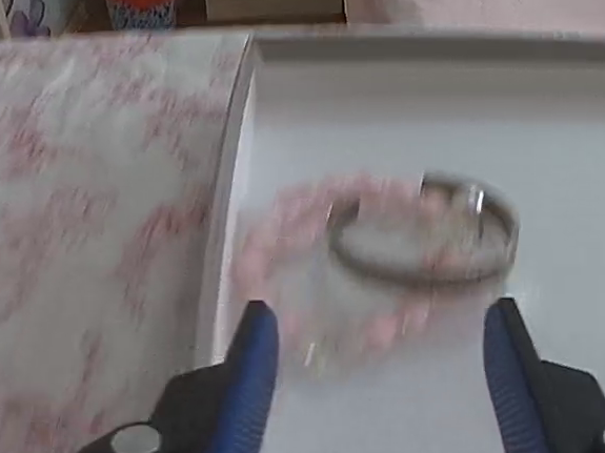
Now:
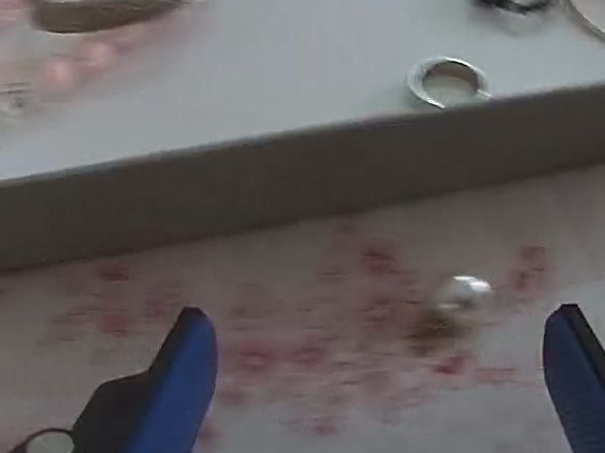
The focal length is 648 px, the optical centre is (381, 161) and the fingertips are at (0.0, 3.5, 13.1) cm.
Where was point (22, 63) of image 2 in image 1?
[331, 310]
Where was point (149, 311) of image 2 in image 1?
out of view
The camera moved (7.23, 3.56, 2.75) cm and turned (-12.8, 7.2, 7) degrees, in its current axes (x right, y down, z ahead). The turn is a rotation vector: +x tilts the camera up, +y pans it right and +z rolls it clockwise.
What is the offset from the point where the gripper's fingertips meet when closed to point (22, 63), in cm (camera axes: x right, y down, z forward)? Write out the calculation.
Match in image 1: (331, 310)
Lens distortion: too large to triangulate
Estimated depth ≈ 17.4 cm
Right of the camera ≈ -10.9 cm
Down from the camera ≈ -3.0 cm
Offset = (right, down, depth) - fingertips = (-10.9, -3.0, 17.4) - (0.0, 3.5, 13.1) = (-10.9, -6.5, 4.3) cm
Between the fingers? no
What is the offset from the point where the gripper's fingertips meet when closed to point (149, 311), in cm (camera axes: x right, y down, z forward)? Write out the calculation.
Match in image 1: out of view, so can't triangulate
Estimated depth ≈ 13.7 cm
Right of the camera ≈ -5.2 cm
Down from the camera ≈ 3.4 cm
Offset = (right, down, depth) - fingertips = (-5.2, 3.4, 13.7) - (0.0, 3.5, 13.1) = (-5.2, -0.1, 0.6) cm
Between the fingers? no
